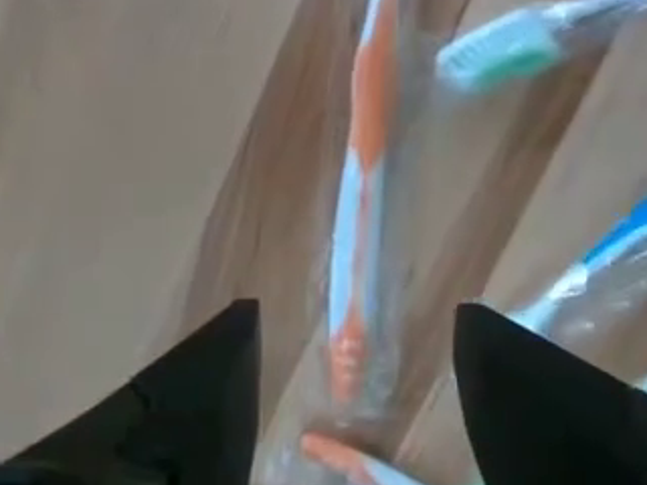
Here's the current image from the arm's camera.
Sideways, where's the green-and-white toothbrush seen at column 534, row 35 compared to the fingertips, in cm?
Right by 5.6 cm.

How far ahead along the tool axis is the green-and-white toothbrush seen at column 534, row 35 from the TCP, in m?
0.097 m.

